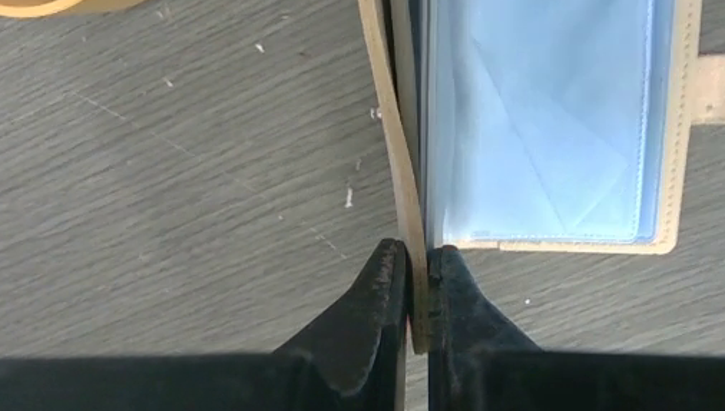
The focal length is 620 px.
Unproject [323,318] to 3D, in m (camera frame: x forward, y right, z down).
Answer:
(0.099, -0.006, 0.018)

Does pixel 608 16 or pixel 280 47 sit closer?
pixel 608 16

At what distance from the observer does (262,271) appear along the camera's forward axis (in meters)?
0.229

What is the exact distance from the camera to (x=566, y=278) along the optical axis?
208 mm

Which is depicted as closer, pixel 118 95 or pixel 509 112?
pixel 509 112

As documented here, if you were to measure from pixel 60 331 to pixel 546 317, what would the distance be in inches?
7.32

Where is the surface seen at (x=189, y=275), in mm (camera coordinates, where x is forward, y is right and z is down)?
(235, -63, 26)

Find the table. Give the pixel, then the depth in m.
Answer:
[103,211], 0.234 m

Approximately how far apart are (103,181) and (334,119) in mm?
88

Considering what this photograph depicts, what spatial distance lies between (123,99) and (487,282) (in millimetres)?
140

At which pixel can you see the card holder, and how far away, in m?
[553,82], 0.181 m

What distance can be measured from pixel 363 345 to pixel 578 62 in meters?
0.128

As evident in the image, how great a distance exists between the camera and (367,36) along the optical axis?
12.3 cm

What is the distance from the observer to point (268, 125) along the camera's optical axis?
0.212 meters

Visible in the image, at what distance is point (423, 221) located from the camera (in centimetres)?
13.1

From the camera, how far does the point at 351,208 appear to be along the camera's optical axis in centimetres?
21.5

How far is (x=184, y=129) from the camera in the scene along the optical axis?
0.716ft

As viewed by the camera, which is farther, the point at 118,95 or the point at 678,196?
the point at 118,95

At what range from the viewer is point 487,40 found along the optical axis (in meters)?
0.181
